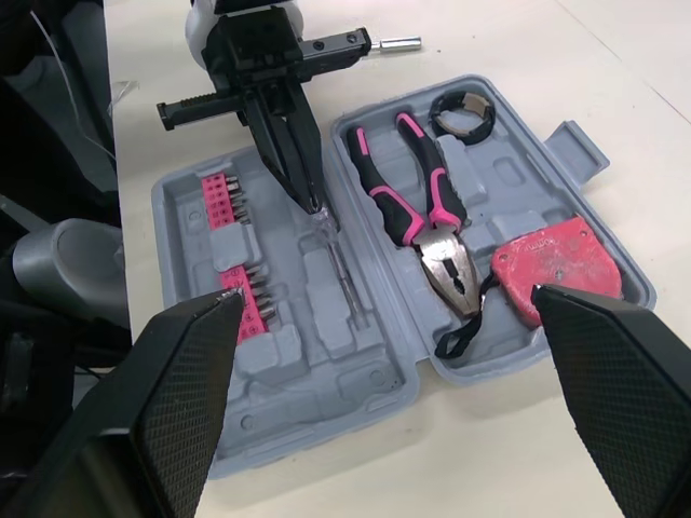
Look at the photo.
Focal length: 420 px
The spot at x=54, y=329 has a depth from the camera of 33.7 centimetres.
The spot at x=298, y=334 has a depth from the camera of 23.0 centimetres.
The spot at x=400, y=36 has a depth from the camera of 37.0 centimetres.
